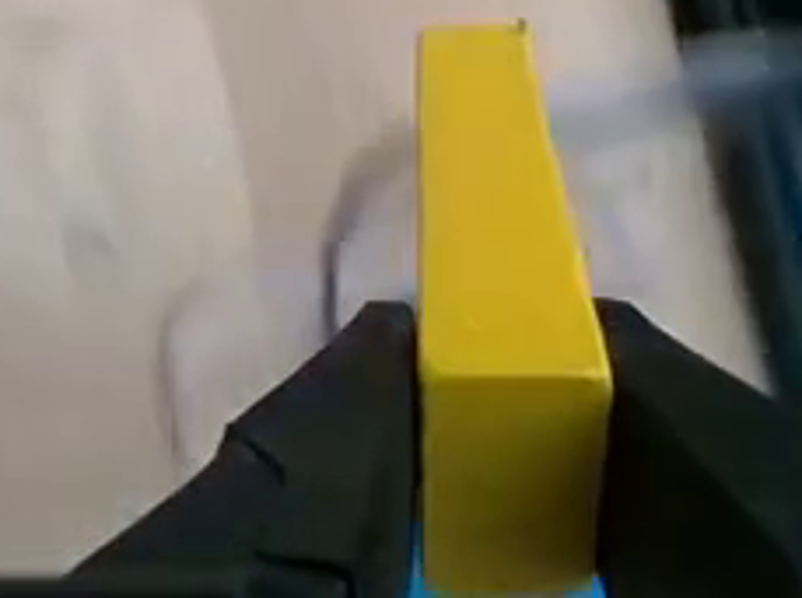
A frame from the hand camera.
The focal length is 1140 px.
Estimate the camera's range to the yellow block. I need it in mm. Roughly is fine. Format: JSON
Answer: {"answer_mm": 87}
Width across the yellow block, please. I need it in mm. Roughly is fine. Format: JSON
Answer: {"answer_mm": 14}
